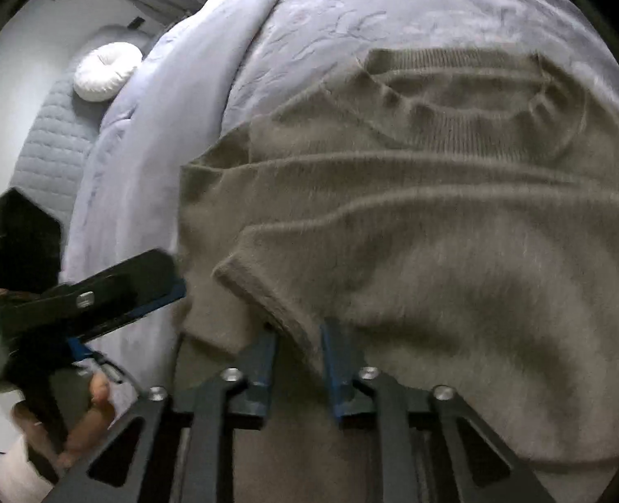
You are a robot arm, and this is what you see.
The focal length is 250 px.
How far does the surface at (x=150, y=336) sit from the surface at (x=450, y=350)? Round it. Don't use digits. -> Twenty-nine centimetres.
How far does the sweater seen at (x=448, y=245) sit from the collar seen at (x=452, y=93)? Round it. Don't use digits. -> Eleven centimetres.
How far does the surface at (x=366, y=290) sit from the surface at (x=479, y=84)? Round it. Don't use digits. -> Sixteen centimetres.
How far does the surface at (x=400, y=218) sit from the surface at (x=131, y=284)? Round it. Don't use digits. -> Thirteen centimetres.
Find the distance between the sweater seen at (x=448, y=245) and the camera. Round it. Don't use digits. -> Eleven centimetres.
